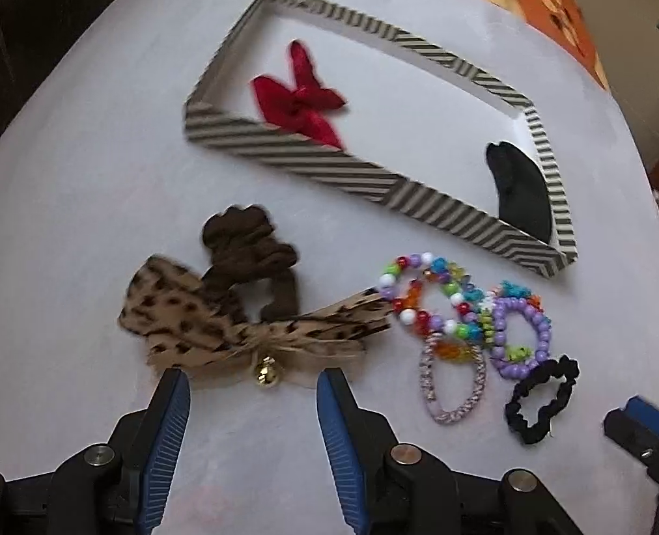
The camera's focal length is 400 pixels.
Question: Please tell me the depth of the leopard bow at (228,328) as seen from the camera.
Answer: ~18.5 centimetres

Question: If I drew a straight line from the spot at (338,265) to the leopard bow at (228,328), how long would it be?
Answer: ~9.4 centimetres

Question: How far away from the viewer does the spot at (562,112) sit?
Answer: ~48.8 centimetres

